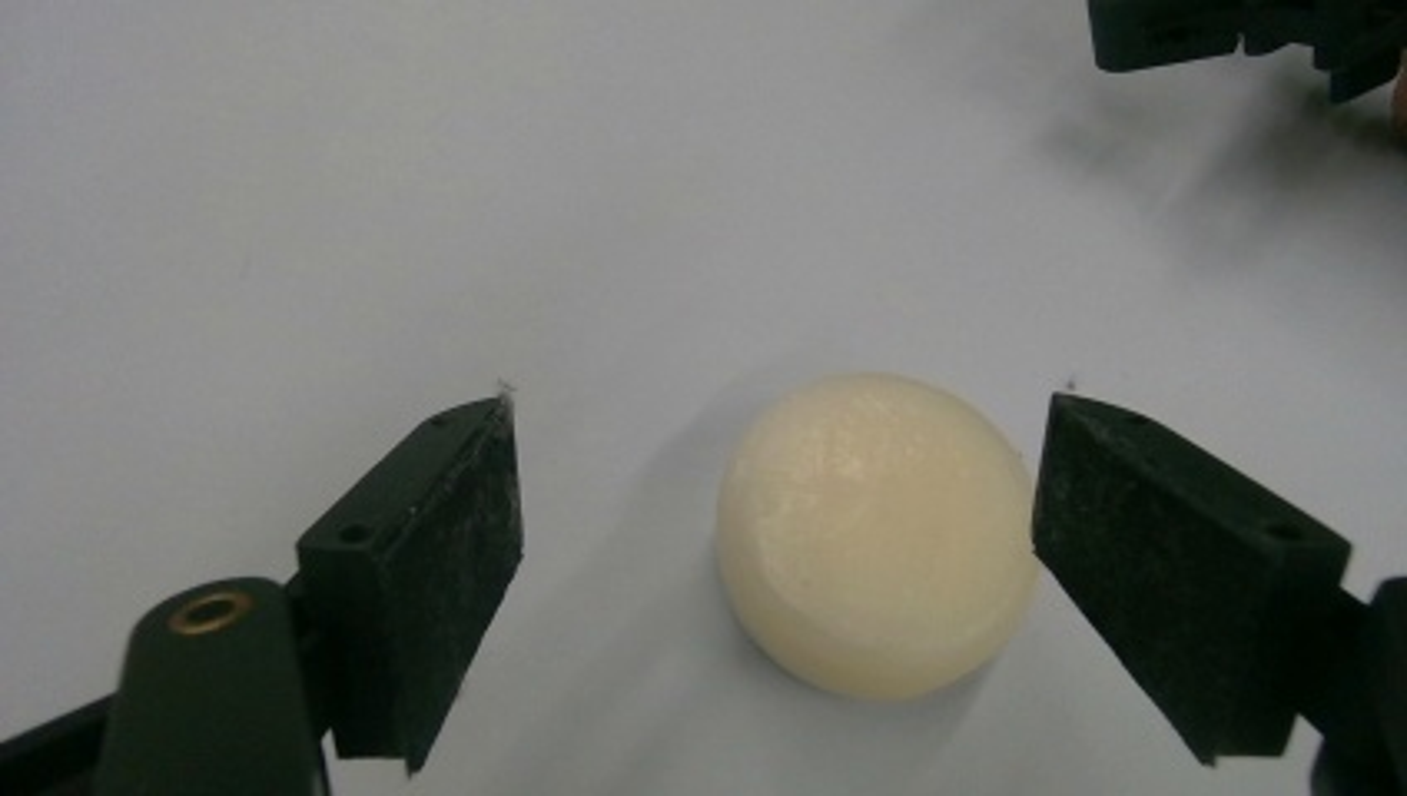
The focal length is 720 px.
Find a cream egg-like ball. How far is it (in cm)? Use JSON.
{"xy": [877, 558], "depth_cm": 13.7}
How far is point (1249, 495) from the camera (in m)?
0.07
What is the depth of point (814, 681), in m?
0.14
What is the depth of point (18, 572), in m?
0.16
